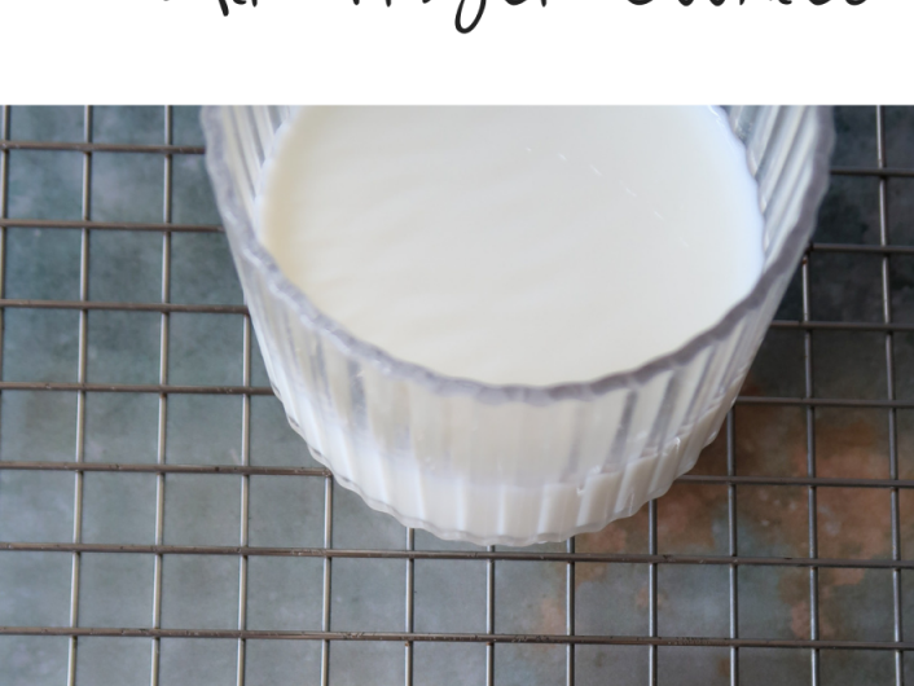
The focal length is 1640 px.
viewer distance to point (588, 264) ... 23.1 cm
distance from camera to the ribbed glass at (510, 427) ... 21.3 cm
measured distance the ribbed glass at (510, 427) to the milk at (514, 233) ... 3.5 cm
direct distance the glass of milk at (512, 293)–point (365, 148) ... 3.2 cm
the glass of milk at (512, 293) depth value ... 22.9 cm
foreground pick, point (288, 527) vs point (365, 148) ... point (365, 148)
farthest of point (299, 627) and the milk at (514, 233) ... point (299, 627)
